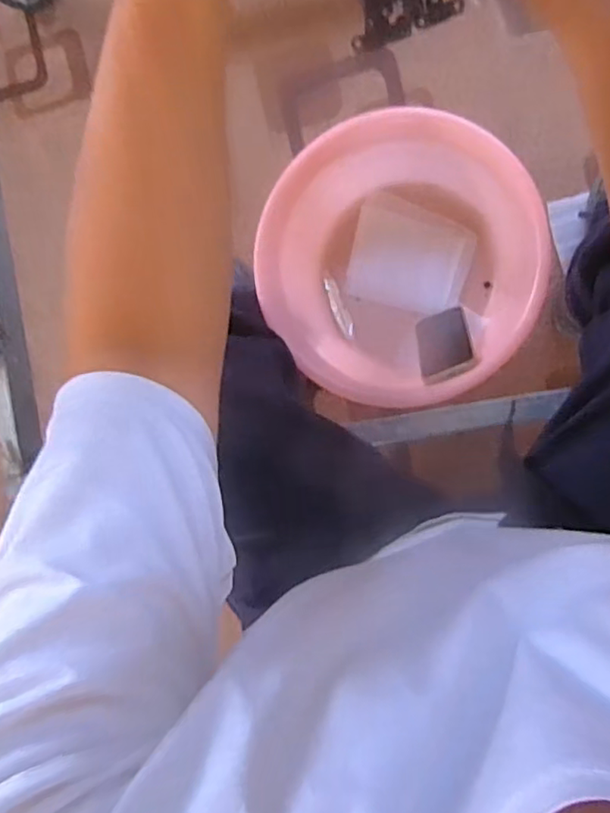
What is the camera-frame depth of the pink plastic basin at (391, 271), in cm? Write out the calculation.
Edges: (407, 106), (407, 408)
Physical span across the view ≈ 40.8 cm
Apparent span = 408 - 106 = 302 px
Focal length ≈ 600 px
Distance from the camera = focal length · physical span / apparent span = 600 · 40.8 / 302 = 81.1 cm
